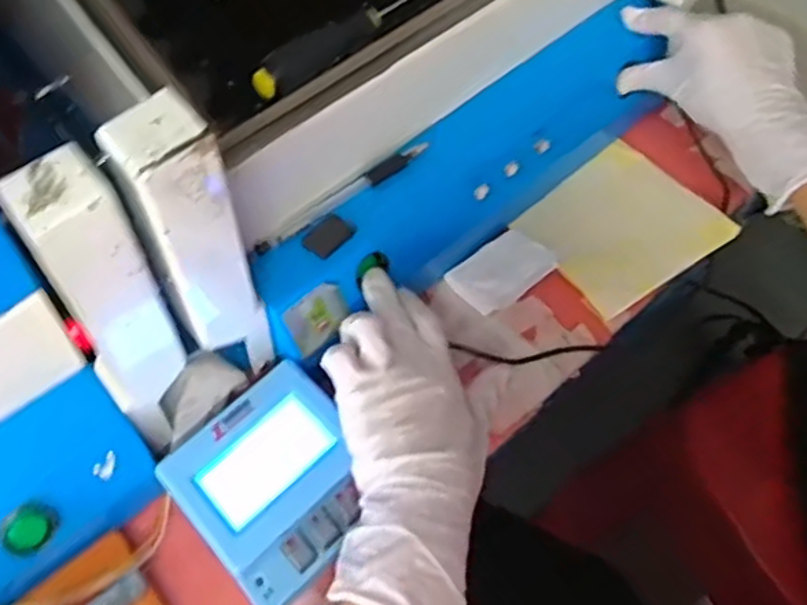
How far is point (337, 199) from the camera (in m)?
0.482
